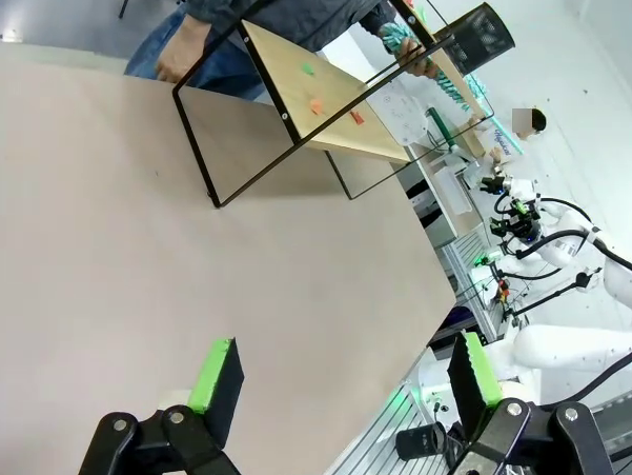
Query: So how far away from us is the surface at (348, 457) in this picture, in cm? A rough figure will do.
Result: Roughly 66 centimetres.
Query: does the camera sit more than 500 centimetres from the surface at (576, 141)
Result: No
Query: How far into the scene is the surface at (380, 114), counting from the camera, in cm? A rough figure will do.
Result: It's roughly 70 centimetres from the lens.
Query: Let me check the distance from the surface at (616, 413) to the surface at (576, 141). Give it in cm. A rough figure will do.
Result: Straight line: 243 centimetres.
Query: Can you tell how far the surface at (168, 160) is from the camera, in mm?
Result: The surface at (168, 160) sits about 467 millimetres away.
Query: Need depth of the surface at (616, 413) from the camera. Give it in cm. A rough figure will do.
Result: It's about 207 centimetres away.
